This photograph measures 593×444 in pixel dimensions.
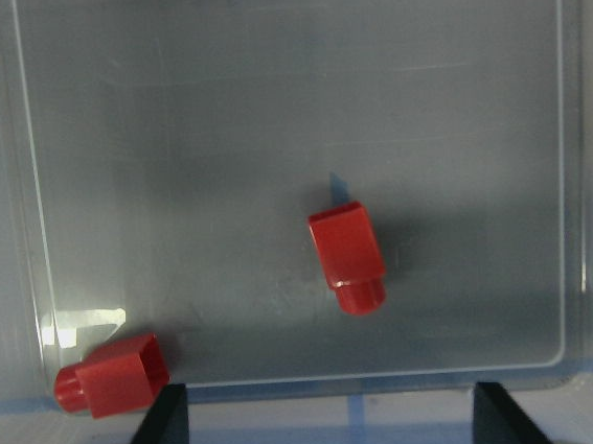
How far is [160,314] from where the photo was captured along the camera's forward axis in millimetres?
293

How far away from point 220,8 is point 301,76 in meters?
0.06

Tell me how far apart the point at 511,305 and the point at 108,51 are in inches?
10.92

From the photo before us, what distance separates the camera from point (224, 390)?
0.979 feet

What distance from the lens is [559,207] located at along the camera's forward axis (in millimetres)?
281

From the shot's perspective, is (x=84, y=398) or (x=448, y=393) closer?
(x=84, y=398)

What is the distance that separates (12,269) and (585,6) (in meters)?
0.36

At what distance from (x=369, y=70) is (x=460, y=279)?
133 millimetres

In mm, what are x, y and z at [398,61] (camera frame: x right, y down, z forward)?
(58, -91, 271)

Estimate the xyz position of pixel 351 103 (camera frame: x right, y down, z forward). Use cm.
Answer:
(3.2, -6.7, 27.4)

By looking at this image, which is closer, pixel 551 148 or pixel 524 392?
pixel 551 148

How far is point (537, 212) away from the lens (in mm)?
281

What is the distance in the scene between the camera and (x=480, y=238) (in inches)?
11.18

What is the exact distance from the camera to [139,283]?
0.953 ft

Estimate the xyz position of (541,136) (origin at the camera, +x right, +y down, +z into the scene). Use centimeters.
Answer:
(14.0, -4.9, 27.5)

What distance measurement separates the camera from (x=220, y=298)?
29.1 centimetres

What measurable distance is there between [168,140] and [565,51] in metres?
0.23

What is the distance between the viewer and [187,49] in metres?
0.27

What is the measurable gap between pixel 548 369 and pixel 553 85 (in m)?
0.17

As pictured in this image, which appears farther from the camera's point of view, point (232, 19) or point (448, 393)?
point (448, 393)

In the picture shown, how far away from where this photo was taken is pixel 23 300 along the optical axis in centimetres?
29.3
